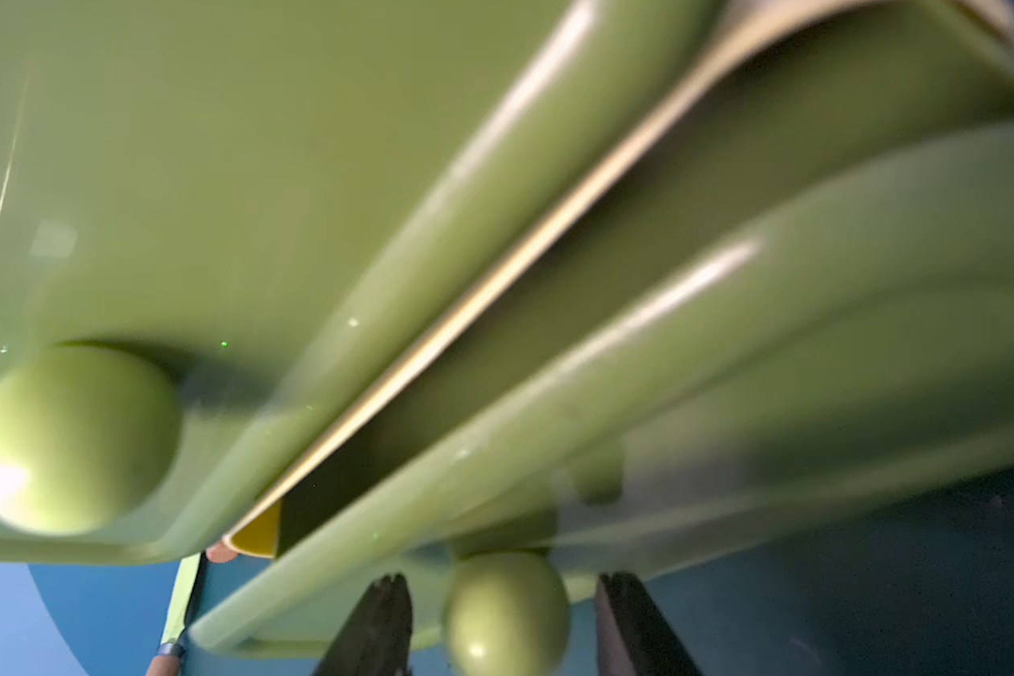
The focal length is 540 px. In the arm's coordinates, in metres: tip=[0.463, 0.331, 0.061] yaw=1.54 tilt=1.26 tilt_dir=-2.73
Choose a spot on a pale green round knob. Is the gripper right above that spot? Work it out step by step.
Pale green round knob: at (69, 446)
Spot straight below the gripper: (488, 618)
Gap right in the image ≈ 0.006 m, ignoring height (the point only appears left of the landing spot because of the viewpoint)
Gap up in the image ≈ 0.012 m
Image right, in the arm's axes = (cos(yaw), sin(yaw)) = (cos(1.54), sin(1.54)) = (0.031, 1.000)
Image up, in the arm's axes = (-sin(yaw), cos(yaw)) = (-1.000, 0.031)
Move = gap right · image right + gap up · image up = 0.006 · (0.031, 1.000) + 0.012 · (-1.000, 0.031) = (-0.012, 0.006) m
New position = tip + move = (0.463, 0.331) + (-0.012, 0.006) = (0.451, 0.337) m
Length of the move = √((-0.012)² + 0.006²) = 0.013 m
Lined up (within 0.02 m)? 0.013 < 0.02, so yes
